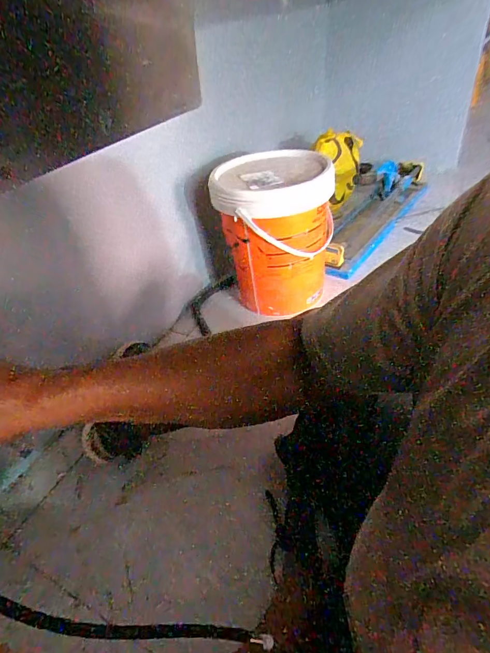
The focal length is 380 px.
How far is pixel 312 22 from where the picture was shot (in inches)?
29.95

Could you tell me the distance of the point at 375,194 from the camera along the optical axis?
1.433 meters

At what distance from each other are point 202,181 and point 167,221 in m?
0.143

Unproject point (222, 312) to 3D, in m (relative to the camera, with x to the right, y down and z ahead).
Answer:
(-0.068, -0.043, 1.145)

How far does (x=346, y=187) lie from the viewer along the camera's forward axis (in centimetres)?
139.7

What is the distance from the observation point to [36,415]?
11.75 inches

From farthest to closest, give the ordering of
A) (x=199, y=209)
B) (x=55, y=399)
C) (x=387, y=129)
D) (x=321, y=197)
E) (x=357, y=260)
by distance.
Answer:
1. (x=387, y=129)
2. (x=357, y=260)
3. (x=199, y=209)
4. (x=321, y=197)
5. (x=55, y=399)

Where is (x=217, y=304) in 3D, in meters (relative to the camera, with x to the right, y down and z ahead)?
(-0.085, -0.067, 1.159)

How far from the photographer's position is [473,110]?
1.562 m

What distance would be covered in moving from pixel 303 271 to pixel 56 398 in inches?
31.27

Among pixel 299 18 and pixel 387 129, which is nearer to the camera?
pixel 299 18

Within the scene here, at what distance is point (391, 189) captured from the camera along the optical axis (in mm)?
1469

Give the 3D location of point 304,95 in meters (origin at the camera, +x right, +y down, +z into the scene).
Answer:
(0.173, -0.674, 1.106)

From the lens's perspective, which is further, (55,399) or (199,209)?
(199,209)

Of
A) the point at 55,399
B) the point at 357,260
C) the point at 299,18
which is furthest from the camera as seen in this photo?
the point at 357,260

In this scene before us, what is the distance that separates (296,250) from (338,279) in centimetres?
28.4

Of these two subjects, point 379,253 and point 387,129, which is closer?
point 379,253

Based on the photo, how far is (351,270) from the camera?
1.192 meters

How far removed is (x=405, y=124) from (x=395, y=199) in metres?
0.270

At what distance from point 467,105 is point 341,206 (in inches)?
27.04

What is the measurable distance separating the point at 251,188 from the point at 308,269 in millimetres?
266

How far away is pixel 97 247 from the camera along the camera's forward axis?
104.2 centimetres

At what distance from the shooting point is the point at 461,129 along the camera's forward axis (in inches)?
63.39
